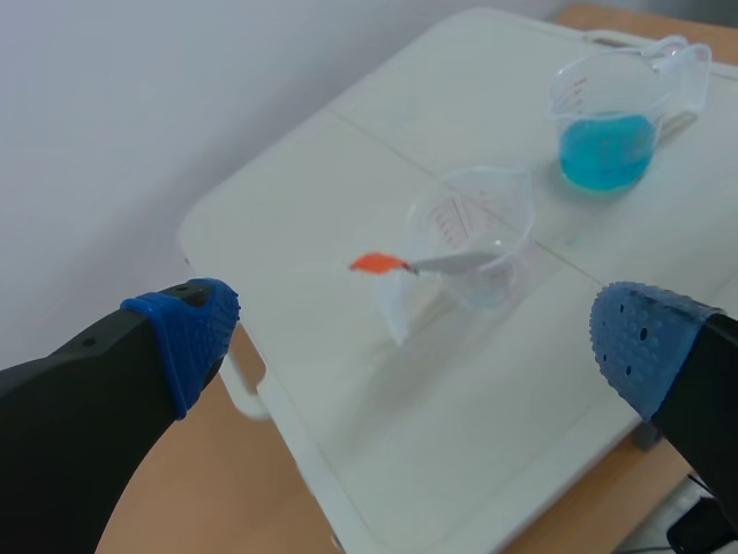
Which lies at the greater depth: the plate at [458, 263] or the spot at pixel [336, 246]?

Farther: the spot at pixel [336, 246]

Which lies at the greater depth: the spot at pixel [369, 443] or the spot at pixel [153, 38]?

Farther: the spot at pixel [153, 38]

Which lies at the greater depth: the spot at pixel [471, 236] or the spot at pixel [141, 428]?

Farther: the spot at pixel [471, 236]

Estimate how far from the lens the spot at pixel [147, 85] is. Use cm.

Roughly 63.6 cm from the viewpoint.

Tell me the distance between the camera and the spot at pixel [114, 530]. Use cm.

63.0 cm from the camera.

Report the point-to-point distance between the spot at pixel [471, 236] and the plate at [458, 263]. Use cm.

About 8.4 cm apart.

